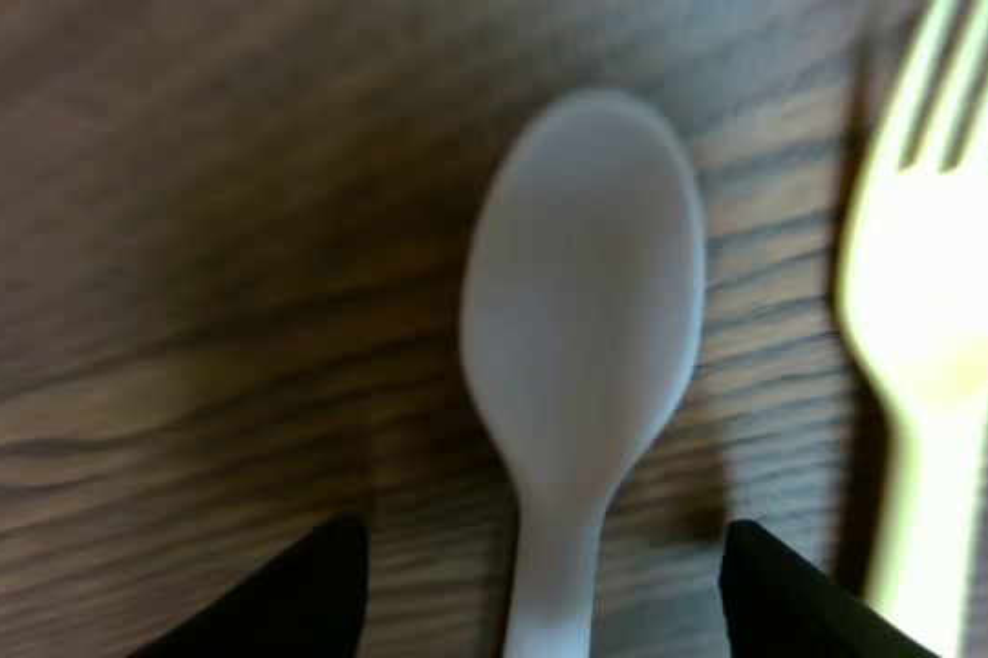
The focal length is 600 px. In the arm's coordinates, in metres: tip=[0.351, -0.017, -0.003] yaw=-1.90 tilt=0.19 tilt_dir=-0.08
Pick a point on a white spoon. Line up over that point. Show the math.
White spoon: at (586, 273)
Going straight down, the gripper lands at: (543, 541)
Offset right in the image ≈ 0.005 m
Offset up in the image ≈ 0.044 m
Image right, in the arm's axes = (cos(yaw), sin(yaw)) = (cos(-1.90), sin(-1.90)) = (-0.323, -0.946)
Image up, in the arm's axes = (-sin(yaw), cos(yaw)) = (0.946, -0.323)
Move = offset right × image right + offset up × image up = 0.005 × (-0.323, -0.946) + 0.044 × (0.946, -0.323) = (0.040, -0.019) m
New position = tip + move = (0.351, -0.017) + (0.040, -0.019) = (0.391, -0.036) m
Length of the move = √(0.040² + (-0.019)²) = 0.044 m
Lined up to begin with (within 0.02 m)? 0.044 ≥ 0.02, so no
